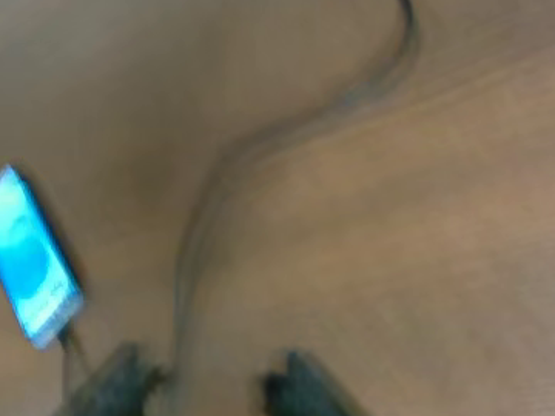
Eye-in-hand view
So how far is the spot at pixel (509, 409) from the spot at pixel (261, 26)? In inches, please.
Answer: Estimated: 11.8 inches.
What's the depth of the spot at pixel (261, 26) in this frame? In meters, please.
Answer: Looks like 0.386 meters.
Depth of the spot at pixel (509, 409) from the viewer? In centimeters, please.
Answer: It's roughly 28.0 centimeters from the lens.
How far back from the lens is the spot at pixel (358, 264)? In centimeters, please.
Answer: Roughly 32.5 centimeters.
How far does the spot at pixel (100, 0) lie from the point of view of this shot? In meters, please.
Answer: Close to 0.475 meters.
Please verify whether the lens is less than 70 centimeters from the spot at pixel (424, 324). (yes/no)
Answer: Yes.
